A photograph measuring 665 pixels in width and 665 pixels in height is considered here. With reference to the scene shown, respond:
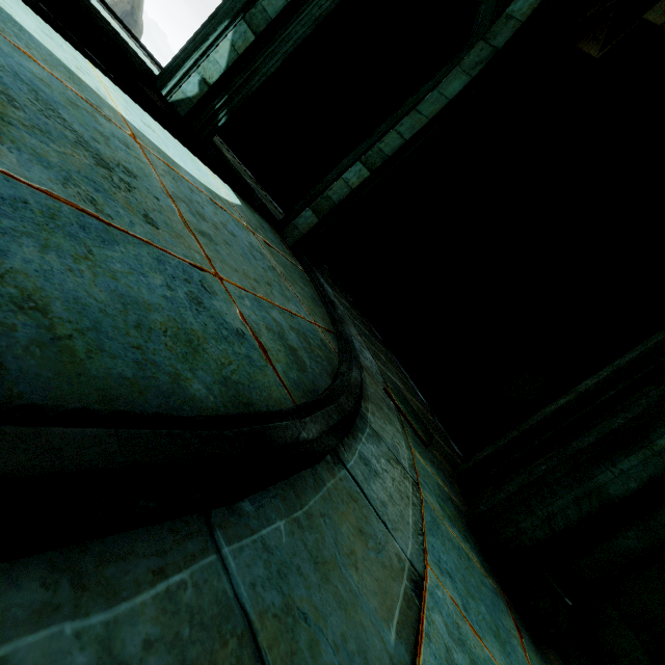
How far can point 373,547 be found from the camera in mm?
1363

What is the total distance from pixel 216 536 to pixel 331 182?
6404 millimetres

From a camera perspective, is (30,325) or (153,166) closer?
(30,325)

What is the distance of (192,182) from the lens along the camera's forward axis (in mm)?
3402

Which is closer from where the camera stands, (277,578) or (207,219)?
(277,578)

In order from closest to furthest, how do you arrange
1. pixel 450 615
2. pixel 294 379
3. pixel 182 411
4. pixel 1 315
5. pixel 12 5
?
pixel 1 315
pixel 182 411
pixel 450 615
pixel 294 379
pixel 12 5

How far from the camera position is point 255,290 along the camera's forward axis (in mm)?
2648

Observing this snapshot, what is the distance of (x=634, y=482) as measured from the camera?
7.70 feet

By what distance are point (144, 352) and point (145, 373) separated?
96mm

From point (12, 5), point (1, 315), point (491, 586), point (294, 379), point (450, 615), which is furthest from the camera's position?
point (12, 5)

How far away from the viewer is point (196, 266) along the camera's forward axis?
2.01 m

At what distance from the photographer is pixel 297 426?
4.50 ft

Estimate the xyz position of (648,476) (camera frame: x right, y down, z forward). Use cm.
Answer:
(222, 101, 233)

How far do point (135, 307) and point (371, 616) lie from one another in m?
1.34

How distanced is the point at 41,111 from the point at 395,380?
4820mm

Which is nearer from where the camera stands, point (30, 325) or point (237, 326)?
point (30, 325)

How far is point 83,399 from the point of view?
835 mm

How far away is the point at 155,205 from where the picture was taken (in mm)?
2125

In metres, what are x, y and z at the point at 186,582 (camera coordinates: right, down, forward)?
(-0.30, 0.51, 0.68)

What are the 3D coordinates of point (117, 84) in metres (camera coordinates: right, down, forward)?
(-3.61, -4.17, 5.59)

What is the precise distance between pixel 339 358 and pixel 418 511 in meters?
1.59

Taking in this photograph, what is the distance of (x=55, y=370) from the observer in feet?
2.71

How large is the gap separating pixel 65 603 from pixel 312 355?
7.34 feet
